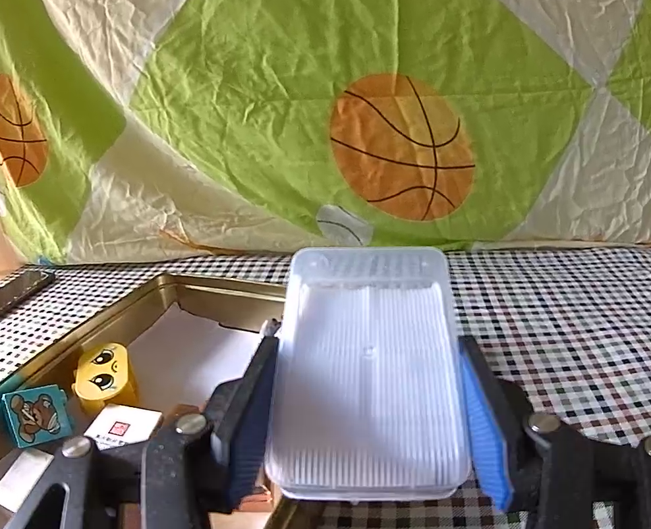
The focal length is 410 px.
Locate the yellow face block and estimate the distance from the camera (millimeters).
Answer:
(106, 373), 226 millimeters

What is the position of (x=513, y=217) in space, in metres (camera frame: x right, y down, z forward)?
(0.216, -0.054, 0.427)

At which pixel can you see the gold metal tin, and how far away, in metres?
(221, 296), 0.326 metres

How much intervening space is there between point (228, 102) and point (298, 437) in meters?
0.377

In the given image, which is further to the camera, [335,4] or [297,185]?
[297,185]

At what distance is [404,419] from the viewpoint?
9.7cm

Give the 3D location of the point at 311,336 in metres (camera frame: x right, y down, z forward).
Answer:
(-0.004, 0.021, 0.114)

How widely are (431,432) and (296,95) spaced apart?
0.366 m

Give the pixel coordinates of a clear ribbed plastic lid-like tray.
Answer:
(369, 377)

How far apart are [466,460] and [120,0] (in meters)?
0.506

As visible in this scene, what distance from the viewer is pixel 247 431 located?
0.266 feet

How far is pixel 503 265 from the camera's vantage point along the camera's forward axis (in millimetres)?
426

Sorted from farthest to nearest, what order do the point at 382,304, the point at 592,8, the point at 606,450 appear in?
the point at 592,8, the point at 382,304, the point at 606,450

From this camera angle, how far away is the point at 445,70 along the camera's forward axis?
0.365 metres

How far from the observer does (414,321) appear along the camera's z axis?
0.116 meters

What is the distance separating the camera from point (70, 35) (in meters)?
0.363

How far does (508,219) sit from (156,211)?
1.381ft

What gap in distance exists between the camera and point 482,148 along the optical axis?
0.395m

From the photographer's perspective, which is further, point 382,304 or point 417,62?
point 417,62

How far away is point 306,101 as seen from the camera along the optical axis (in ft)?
1.274
